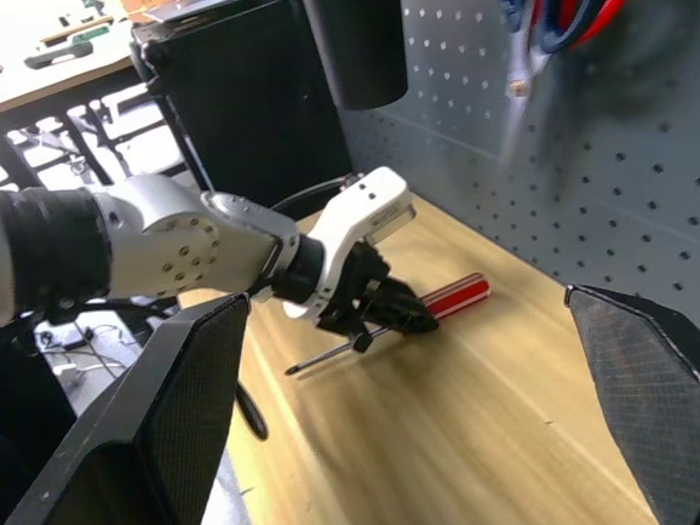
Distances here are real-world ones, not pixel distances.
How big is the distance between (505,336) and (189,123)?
23.59 inches

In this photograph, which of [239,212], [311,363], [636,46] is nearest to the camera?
[636,46]

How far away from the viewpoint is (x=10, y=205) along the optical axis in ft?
0.726

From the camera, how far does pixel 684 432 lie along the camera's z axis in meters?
0.066

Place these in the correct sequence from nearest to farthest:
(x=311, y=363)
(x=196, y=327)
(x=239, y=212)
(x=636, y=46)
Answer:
(x=196, y=327) < (x=636, y=46) < (x=239, y=212) < (x=311, y=363)

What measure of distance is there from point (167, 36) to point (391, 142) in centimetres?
38.7

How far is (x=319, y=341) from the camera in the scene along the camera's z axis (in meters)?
0.453

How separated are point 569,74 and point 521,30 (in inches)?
1.60

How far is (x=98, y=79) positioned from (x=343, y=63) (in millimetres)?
976

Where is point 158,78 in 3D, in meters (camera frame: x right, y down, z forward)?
(-0.287, -0.275, 0.714)

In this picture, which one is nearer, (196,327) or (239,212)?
(196,327)

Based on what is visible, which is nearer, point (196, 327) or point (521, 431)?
point (196, 327)

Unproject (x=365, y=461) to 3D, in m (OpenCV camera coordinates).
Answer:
(0.011, 0.146, 0.347)

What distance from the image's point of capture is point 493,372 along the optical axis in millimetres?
378

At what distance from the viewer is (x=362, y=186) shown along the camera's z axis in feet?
1.198

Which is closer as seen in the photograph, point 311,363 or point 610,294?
point 610,294

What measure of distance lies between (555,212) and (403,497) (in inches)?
9.24

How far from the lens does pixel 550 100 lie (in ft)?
1.021

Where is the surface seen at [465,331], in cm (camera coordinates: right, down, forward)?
(10.3, 6.1, 41.9)

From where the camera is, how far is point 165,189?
10.72 inches

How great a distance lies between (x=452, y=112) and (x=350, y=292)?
0.196m

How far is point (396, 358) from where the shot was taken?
1.360ft

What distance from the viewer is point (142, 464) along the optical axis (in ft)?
0.204
